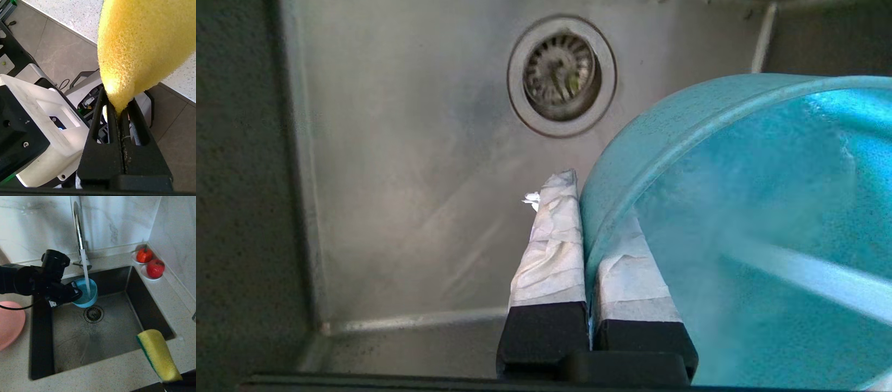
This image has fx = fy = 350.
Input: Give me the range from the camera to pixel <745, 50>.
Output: 41.1 centimetres.
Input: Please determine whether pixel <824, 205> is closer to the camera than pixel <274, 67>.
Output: Yes.
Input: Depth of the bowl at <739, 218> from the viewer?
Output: 14.4 centimetres.
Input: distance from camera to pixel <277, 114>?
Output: 26.8 centimetres.
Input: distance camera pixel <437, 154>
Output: 34.3 centimetres.
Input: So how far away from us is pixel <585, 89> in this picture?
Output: 37.2 centimetres.
